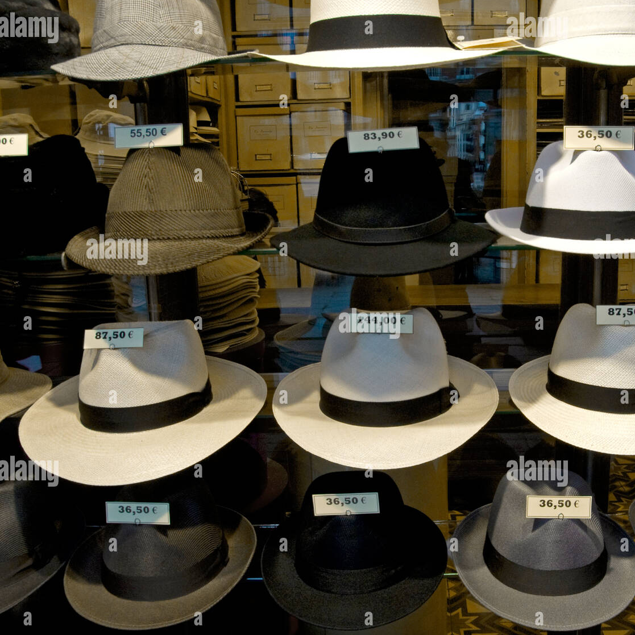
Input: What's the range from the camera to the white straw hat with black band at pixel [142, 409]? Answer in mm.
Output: approximately 1219mm
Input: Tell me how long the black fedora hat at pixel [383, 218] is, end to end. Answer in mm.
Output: approximately 276mm
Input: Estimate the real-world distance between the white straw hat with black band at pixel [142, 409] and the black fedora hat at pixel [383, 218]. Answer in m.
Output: approximately 0.410m
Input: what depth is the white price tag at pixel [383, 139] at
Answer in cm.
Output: approximately 117.1cm
